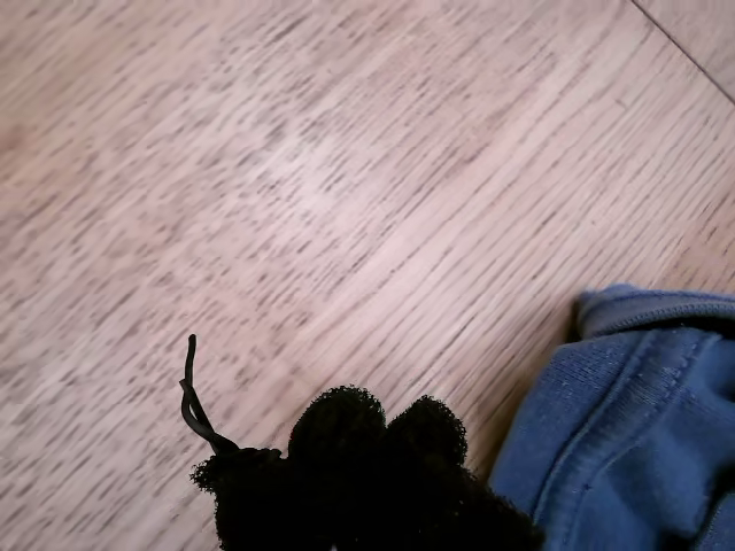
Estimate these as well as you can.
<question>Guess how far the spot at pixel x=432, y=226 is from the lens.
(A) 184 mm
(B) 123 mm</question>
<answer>(B)</answer>
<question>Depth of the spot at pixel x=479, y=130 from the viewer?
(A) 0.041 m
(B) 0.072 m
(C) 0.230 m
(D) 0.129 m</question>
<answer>(D)</answer>
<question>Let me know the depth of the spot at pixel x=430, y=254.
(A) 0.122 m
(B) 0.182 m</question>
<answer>(A)</answer>
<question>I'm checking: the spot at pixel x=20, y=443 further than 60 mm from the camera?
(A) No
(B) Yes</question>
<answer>(B)</answer>
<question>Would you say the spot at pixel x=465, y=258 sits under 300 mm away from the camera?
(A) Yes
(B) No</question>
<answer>(A)</answer>
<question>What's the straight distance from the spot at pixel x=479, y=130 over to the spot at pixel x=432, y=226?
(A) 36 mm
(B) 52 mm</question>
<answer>(A)</answer>
